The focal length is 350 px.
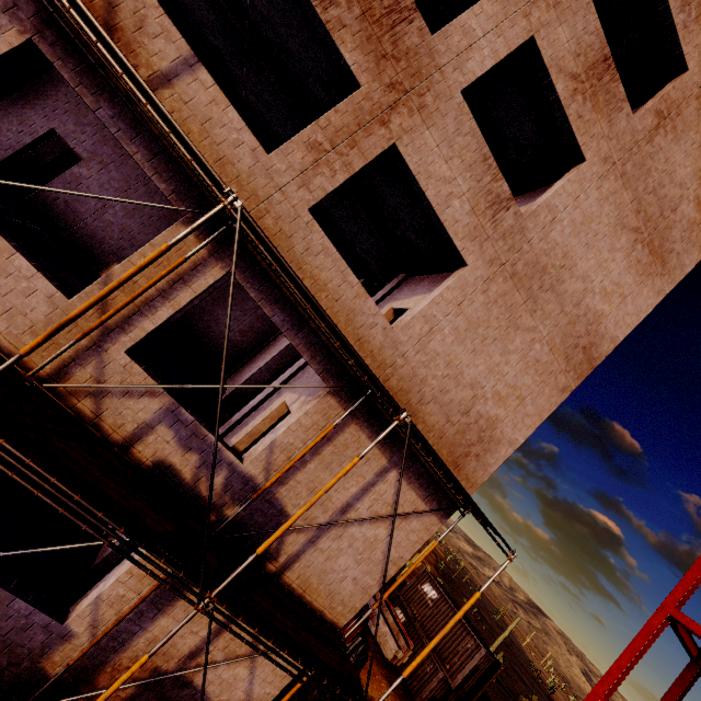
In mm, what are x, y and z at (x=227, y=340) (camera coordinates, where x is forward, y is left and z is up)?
(4609, 1620, 137)

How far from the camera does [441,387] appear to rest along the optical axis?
7883 mm

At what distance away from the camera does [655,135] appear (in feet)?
28.8

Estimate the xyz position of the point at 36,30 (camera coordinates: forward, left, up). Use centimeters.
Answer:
(493, 441, 451)

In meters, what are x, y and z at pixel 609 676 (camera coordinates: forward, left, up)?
(12.09, -8.94, -11.24)

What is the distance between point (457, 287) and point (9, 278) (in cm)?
780

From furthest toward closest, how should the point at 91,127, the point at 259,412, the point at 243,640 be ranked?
the point at 91,127
the point at 259,412
the point at 243,640

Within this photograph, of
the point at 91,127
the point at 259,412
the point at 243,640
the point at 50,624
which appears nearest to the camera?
the point at 243,640

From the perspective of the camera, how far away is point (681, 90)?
8852mm

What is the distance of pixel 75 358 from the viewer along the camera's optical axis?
5.63 m

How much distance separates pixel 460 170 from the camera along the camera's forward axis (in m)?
7.27

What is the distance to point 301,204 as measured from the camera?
6.38 m

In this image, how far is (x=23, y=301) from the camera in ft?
17.5

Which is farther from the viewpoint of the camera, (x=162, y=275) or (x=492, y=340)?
(x=492, y=340)

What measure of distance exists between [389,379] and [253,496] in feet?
11.5

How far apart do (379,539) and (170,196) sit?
8005mm

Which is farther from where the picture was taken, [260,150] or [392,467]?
[392,467]

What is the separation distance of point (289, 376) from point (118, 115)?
7.09 meters

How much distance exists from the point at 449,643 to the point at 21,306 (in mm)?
25570

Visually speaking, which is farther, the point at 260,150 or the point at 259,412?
the point at 259,412

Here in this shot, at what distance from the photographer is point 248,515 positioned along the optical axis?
690 centimetres

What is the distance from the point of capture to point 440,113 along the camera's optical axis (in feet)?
22.8

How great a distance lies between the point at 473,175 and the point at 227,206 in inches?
214
